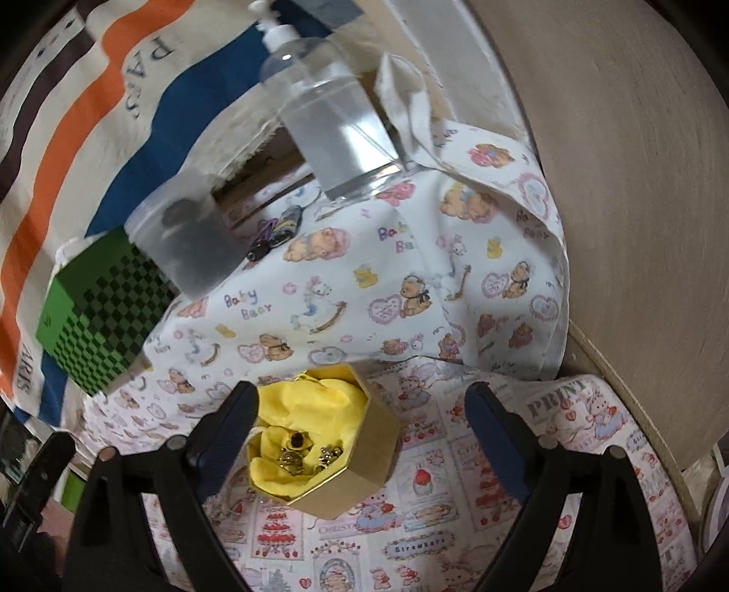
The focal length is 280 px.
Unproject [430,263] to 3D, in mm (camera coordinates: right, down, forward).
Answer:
(47, -30, 187)

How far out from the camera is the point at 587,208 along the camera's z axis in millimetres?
128

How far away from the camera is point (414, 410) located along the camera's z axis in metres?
0.214

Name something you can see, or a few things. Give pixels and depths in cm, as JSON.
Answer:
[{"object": "small hexagonal cardboard box", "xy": [360, 460], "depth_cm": 15.0}]

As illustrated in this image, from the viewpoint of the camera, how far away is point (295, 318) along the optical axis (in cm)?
21.6

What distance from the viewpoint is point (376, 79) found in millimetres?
156

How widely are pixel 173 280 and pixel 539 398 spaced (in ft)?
1.077

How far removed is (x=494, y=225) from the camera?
7.48 inches

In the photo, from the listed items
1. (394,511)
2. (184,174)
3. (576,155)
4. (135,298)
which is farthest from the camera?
(135,298)

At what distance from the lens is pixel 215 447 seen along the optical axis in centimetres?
6.9

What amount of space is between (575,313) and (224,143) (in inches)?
13.83

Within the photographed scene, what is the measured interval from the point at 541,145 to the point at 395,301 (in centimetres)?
16.8

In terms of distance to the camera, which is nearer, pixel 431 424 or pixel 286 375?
pixel 431 424

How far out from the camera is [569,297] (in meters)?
0.194

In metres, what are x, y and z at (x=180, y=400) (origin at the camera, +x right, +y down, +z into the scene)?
(-0.220, 0.112, 0.271)

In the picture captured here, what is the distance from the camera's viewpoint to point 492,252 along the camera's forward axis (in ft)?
0.668

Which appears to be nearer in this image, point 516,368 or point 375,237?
point 375,237

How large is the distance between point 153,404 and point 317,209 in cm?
32.1
